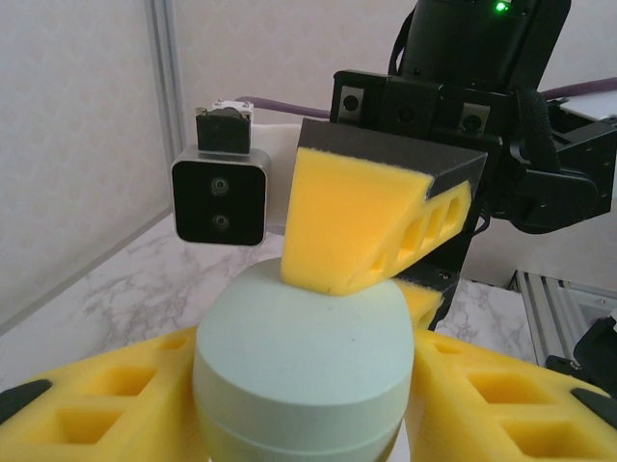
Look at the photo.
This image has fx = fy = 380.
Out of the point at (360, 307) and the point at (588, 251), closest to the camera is the point at (360, 307).
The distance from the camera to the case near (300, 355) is 63 millimetres.
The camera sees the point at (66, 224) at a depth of 606 millimetres.
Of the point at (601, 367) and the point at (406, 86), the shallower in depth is the point at (406, 86).
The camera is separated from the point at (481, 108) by 136 millimetres.
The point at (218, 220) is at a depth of 168 millimetres.
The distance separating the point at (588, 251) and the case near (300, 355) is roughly 771 millimetres.
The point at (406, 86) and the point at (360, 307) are 91 millimetres apart.
